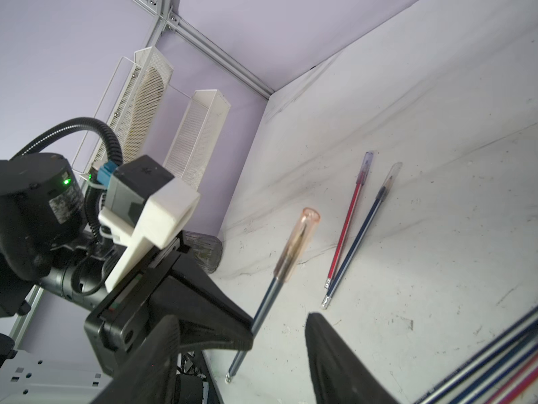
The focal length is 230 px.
Which way should I jog the tool to line it up with the red pencil at (365, 166), left or right?

Right, judging by the image.

Please report the distance between the lens and the red pencil at (365, 166). A rough figure will do.

About 13 in from the camera.

